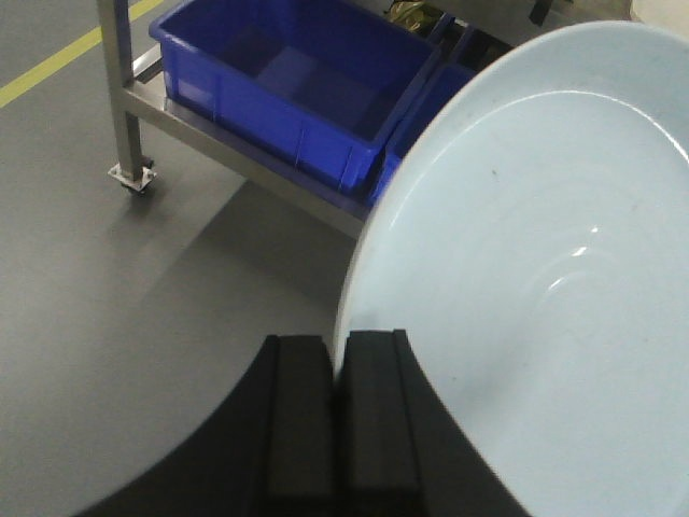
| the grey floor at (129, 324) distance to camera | 115.6 centimetres |
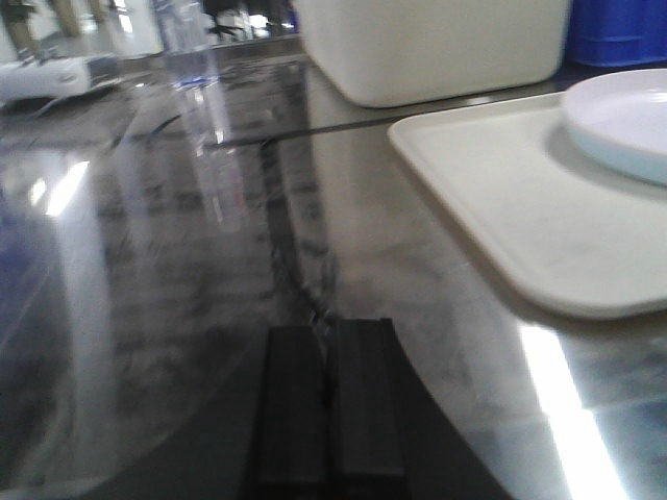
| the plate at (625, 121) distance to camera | 38.8 centimetres |
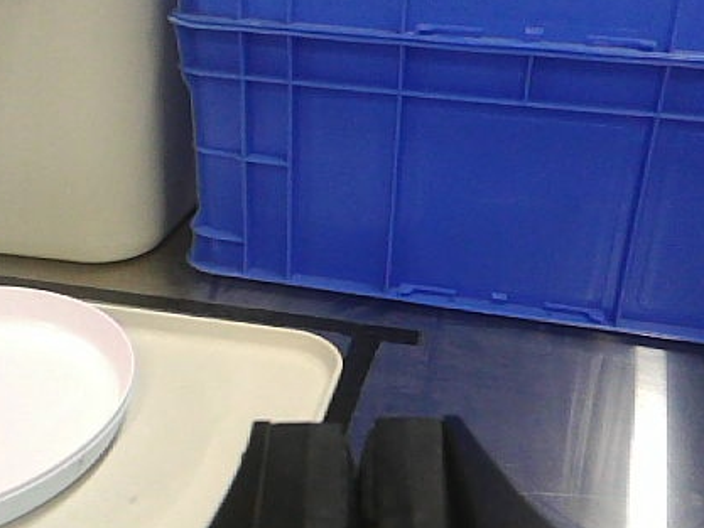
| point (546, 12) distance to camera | 43.2 centimetres |
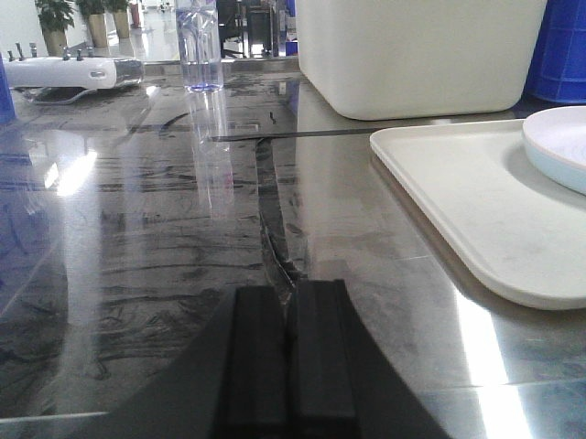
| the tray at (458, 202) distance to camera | 32.6 centimetres |
